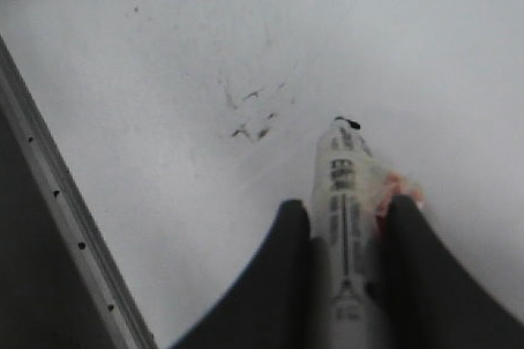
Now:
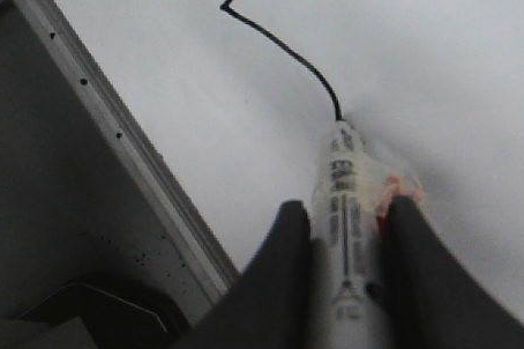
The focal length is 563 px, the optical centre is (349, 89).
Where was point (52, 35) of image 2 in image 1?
[56, 194]
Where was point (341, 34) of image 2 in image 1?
hidden
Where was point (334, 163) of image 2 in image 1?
moved
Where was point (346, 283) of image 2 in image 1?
moved
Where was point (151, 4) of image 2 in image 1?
[161, 181]
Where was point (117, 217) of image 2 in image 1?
[88, 318]
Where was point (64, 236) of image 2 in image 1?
[31, 334]
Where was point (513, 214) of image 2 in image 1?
out of view
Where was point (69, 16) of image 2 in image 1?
[76, 177]
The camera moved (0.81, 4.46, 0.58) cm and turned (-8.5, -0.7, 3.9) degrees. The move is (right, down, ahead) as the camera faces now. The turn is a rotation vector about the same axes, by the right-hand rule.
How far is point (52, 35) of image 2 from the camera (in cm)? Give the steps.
Same point in image 1: (56, 194)
Lens distortion: small
Corrected for the turn = (56, 194) rotated by (8.5, 0.7, -3.9) degrees = (75, 128)
Shift in y = 128 - 35 = 93 px
Pixels from centre = 128 - 89 = 39 px
Depth = (focal length * move down - pixels from centre * move ahead) / shift = (563 * 4.46 - 39 * 0.58) / 93 = (2510.98 - 22.62) / 93 = 2488.36 / 93 = 26.8 cm
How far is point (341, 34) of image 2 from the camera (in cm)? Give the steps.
Same point in image 1: hidden, so can't triangulate
Depth by eye: about 19.9 cm
